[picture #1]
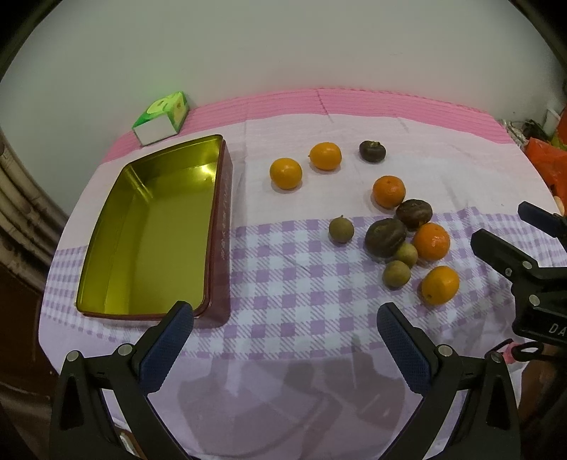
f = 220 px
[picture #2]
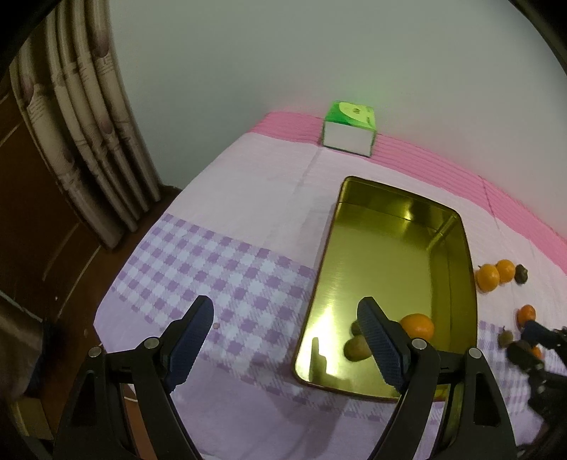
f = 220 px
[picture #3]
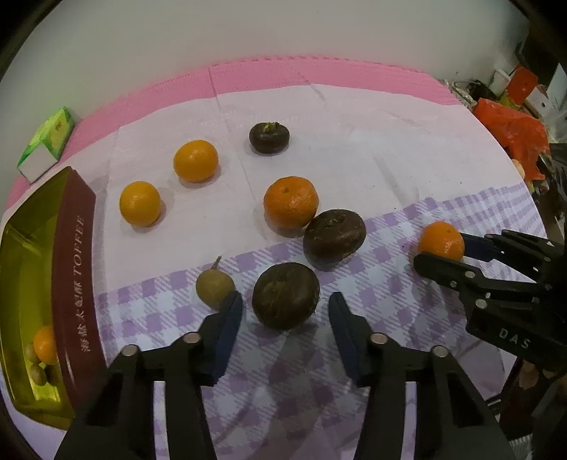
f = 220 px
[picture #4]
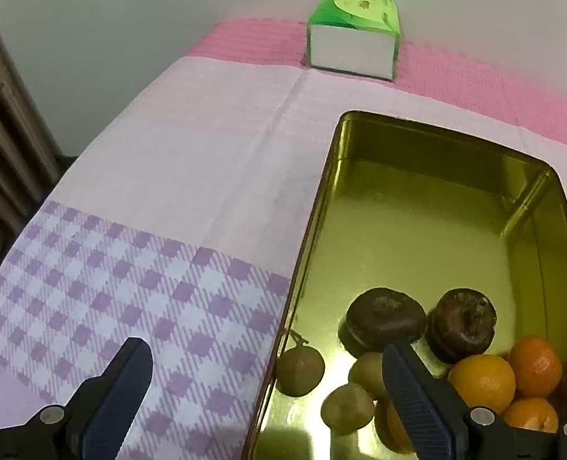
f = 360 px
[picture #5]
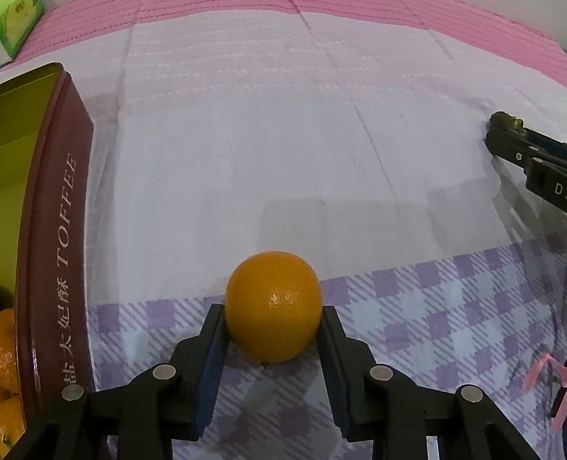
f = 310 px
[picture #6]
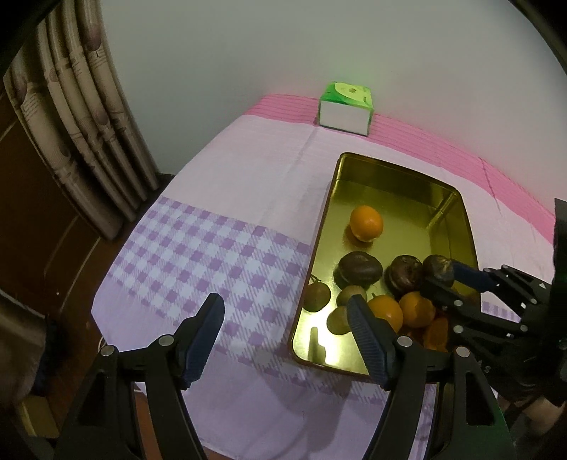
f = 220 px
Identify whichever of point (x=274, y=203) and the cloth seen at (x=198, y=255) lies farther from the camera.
Point (x=274, y=203).
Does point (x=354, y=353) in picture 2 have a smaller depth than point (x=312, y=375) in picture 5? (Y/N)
N.
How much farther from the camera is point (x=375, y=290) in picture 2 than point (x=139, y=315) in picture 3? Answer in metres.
0.093m.
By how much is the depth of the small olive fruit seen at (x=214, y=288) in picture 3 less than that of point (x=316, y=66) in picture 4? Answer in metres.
0.239m.
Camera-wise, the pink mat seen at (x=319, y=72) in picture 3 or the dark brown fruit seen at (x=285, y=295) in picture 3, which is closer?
The dark brown fruit.
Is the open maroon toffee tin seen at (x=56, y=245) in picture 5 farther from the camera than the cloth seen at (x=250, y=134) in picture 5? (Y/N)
N.
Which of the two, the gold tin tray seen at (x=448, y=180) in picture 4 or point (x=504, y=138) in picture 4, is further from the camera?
Point (x=504, y=138) in picture 4.
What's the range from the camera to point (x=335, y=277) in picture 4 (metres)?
0.214m.
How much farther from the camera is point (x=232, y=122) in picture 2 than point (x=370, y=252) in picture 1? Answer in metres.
0.366m.
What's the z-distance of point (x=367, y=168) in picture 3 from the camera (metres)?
0.197m.
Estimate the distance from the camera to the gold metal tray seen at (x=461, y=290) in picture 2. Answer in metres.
0.185m.
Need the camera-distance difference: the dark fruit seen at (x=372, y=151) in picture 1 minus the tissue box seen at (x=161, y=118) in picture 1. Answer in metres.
-0.076m.
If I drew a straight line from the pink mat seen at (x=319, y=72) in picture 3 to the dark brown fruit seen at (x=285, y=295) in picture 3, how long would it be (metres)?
0.382m.
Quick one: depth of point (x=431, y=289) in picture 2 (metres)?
0.215m.
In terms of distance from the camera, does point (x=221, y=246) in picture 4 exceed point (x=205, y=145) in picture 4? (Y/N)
N.
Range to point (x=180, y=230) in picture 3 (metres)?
0.157m.
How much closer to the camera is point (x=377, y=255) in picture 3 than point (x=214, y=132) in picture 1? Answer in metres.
0.195m.
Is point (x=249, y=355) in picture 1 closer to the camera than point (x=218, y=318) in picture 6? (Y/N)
N.
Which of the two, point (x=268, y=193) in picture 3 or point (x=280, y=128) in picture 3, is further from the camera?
Point (x=280, y=128) in picture 3.
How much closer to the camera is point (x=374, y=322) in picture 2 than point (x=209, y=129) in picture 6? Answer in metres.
0.540m.
